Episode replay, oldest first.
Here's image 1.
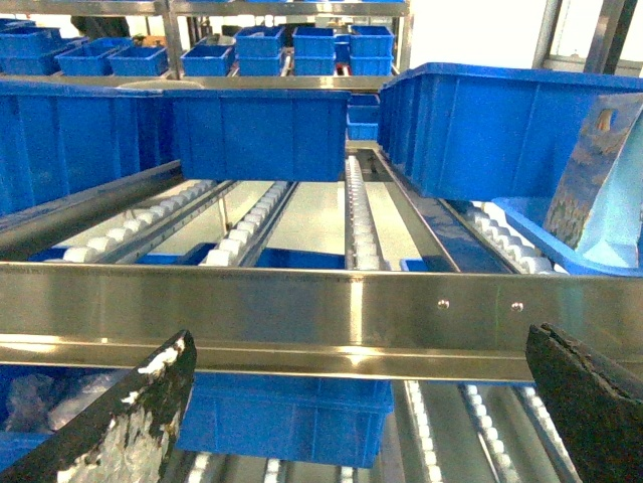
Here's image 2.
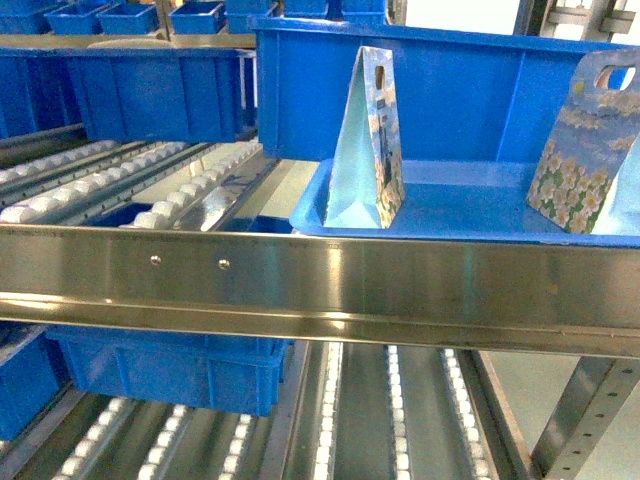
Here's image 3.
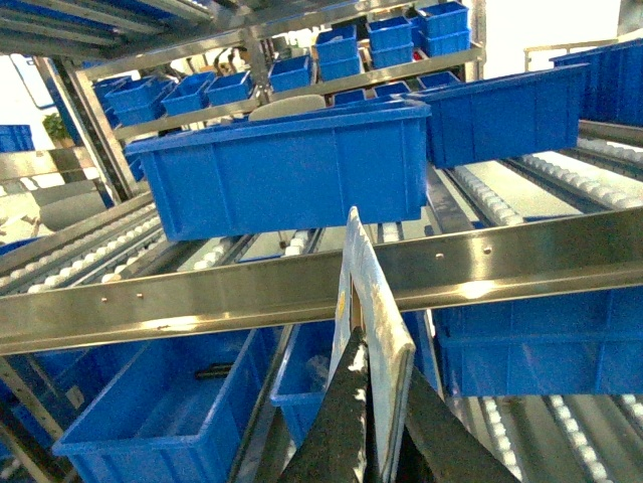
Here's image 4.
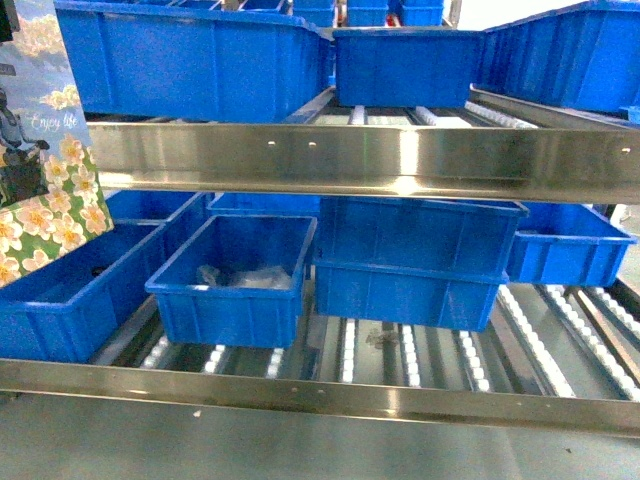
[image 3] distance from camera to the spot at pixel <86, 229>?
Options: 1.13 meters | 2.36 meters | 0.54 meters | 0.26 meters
1.13 meters
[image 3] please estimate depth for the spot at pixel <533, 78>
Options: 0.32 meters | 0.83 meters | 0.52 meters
0.83 meters
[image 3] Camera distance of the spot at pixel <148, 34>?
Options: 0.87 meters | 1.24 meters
1.24 meters
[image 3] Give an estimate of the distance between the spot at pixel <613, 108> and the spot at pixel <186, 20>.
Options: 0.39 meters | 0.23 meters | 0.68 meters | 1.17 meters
1.17 meters
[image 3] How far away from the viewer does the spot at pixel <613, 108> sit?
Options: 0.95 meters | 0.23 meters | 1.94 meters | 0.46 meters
0.95 meters
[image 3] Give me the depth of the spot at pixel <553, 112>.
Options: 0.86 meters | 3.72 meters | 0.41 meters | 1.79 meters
0.86 meters
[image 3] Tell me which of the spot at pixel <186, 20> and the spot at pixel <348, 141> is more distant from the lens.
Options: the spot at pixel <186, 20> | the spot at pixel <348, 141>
the spot at pixel <186, 20>
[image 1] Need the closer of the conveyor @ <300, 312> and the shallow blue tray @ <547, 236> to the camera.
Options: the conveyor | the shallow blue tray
the conveyor
